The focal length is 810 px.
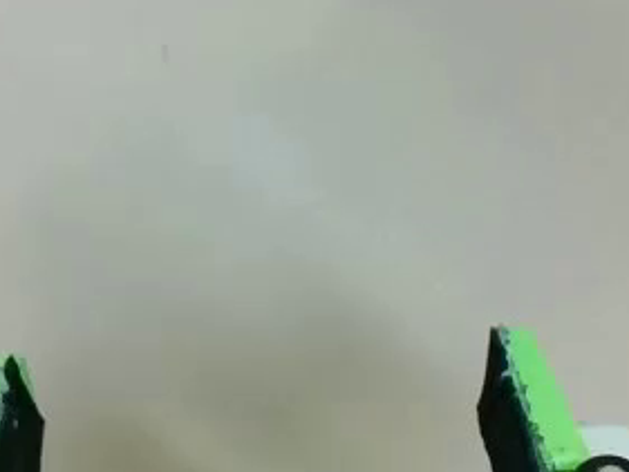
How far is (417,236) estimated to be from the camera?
0.863 feet

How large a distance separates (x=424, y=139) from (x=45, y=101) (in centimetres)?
12.2

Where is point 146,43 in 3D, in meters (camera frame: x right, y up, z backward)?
(-0.052, 0.060, -0.244)

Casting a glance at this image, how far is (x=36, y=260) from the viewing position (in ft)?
0.770

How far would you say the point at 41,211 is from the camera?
0.236m

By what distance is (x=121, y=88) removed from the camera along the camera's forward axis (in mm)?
242

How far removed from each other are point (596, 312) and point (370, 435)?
3.63 inches

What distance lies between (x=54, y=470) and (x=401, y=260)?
0.128 metres

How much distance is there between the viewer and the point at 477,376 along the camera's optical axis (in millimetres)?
267

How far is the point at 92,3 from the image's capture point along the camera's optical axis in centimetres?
24.0

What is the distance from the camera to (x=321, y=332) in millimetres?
255

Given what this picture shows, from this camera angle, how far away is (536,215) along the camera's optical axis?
273 mm

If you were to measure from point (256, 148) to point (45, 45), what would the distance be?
73 mm

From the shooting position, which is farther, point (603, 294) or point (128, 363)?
point (603, 294)

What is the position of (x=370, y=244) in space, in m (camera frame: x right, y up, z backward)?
(0.018, -0.003, -0.259)

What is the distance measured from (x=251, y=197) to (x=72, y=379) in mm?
79

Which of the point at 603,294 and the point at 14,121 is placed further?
the point at 603,294

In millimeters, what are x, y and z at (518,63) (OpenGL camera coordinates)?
(72, 59, -273)

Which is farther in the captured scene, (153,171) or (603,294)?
(603,294)

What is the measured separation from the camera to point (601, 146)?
28.0 cm

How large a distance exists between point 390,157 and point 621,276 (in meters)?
0.098
